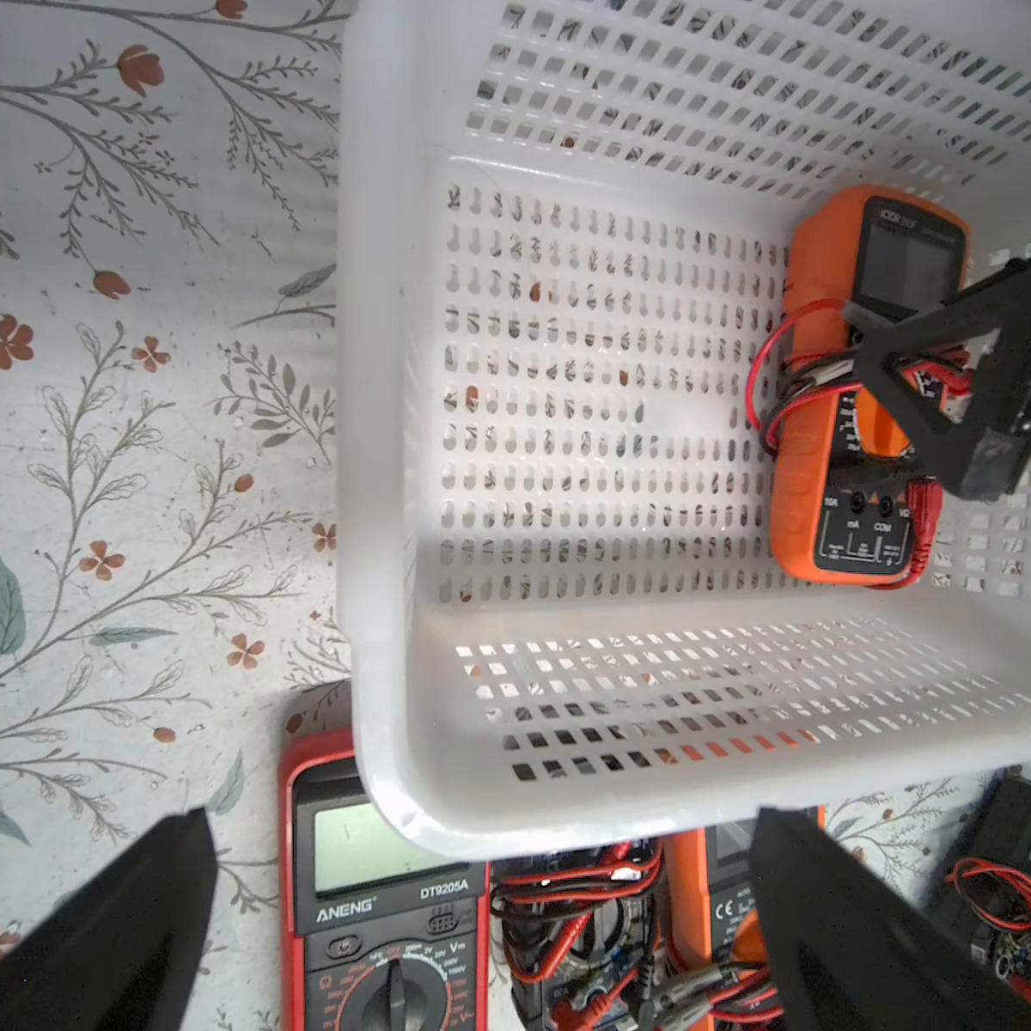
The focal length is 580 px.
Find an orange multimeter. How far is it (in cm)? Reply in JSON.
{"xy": [879, 252], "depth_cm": 27.1}
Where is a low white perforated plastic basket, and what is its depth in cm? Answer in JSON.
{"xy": [592, 155], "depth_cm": 25.3}
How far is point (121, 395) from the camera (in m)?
0.218
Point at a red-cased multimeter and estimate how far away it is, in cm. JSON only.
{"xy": [381, 907], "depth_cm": 23.2}
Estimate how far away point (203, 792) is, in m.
0.236
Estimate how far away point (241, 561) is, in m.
0.235
